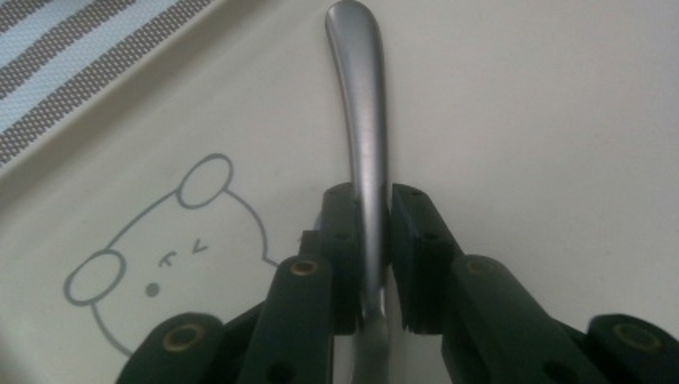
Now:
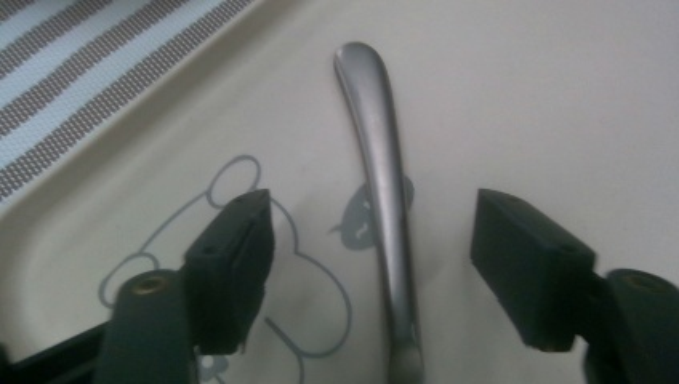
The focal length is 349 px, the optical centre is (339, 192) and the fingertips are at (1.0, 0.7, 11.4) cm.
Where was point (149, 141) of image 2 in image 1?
[120, 133]
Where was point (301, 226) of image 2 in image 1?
[271, 232]
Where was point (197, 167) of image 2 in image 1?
[168, 164]
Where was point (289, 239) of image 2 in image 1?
[258, 245]
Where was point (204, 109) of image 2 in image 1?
[179, 101]
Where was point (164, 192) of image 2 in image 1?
[133, 189]
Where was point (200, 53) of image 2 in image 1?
[186, 32]
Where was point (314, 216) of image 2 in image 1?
[285, 222]
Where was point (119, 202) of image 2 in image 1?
[87, 196]
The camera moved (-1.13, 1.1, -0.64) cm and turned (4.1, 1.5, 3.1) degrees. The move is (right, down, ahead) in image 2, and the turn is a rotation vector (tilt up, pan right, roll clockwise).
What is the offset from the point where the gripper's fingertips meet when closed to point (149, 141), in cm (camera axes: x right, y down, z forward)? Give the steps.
In image 1: (120, 133)
Lens distortion: small
Corrected for the turn = (120, 133) rotated by (-4.1, -1.5, -3.1) degrees = (107, 170)
Parallax in x = 107 - 149 = -42 px
Pixels from centre = 107 - 339 = -232 px
Depth = (focal length × move right - pixels from centre × move ahead) / parallax = (349 × (-1.13) - (-232) × (-0.64)) / (-42) = (-394.37 - 148.48) / (-42) = -542.85 / (-42) = 12.9 cm
Right of the camera = (x - centre x) × depth / focal length = (149 - 339) × 12.9 / 349 = -7.0 cm
Down from the camera = (y - centre y) × depth / focal length = (141 - 192) × 12.9 / 349 = -1.9 cm
From the fingertips = (right, down, depth) - fingertips = (-7.0, -1.9, 12.9) - (1.0, 0.7, 11.4) = (-8.0, -2.6, 1.5) cm
Between the fingers? no
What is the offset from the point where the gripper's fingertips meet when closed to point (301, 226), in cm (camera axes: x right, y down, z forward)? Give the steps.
In image 1: (271, 232)
Lens distortion: small
Corrected for the turn = (271, 232) rotated by (-4.1, -1.5, -3.1) degrees = (264, 262)
Parallax in x = 264 - 301 = -37 px
Pixels from centre = 264 - 339 = -75 px
Depth = (focal length × move right - pixels from centre × move ahead) / parallax = (349 × (-1.13) - (-75) × (-0.64)) / (-37) = (-394.37 - 48) / (-37) = -442.37 / (-37) = 12.0 cm
Right of the camera = (x - centre x) × depth / focal length = (301 - 339) × 12.0 / 349 = -1.3 cm
Down from the camera = (y - centre y) × depth / focal length = (226 - 192) × 12.0 / 349 = 1.2 cm
From the fingertips = (right, down, depth) - fingertips = (-1.3, 1.2, 12.0) - (1.0, 0.7, 11.4) = (-2.3, 0.5, 0.6) cm
Between the fingers? maybe
